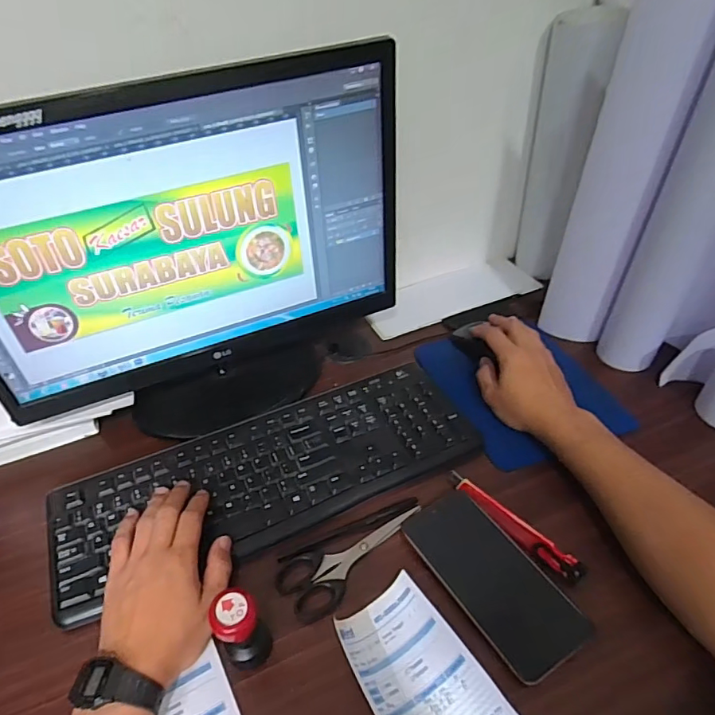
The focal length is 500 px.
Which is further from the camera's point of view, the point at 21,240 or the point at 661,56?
the point at 661,56

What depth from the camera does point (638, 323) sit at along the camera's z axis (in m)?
0.621

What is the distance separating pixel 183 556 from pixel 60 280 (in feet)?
0.874

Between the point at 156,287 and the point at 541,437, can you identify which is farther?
the point at 541,437

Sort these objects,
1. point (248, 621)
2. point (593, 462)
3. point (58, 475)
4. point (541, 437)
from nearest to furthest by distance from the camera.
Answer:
point (248, 621), point (593, 462), point (541, 437), point (58, 475)

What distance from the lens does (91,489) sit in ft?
1.596

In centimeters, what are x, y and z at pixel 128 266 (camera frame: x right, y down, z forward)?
(-21.3, -8.4, 45.4)

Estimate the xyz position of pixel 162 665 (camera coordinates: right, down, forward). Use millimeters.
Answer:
(-148, 233, 351)

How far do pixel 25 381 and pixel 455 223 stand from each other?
0.599 m

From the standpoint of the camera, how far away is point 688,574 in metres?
0.396

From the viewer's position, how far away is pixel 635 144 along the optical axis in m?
0.530

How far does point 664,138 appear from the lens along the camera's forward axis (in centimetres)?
51.3

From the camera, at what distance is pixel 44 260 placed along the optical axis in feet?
1.373

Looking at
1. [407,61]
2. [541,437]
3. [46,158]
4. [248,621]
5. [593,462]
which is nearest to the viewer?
[248,621]

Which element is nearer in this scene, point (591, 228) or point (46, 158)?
point (46, 158)

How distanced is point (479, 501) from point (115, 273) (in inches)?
15.98

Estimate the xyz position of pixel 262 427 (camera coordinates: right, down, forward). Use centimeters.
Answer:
(-10.8, 8.0, 54.8)

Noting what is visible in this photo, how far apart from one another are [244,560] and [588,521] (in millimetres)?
326

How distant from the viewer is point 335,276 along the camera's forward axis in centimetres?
56.4

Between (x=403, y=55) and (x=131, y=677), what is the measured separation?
0.736 m

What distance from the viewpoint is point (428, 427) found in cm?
54.5

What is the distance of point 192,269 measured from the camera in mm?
483

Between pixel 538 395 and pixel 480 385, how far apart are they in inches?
2.79
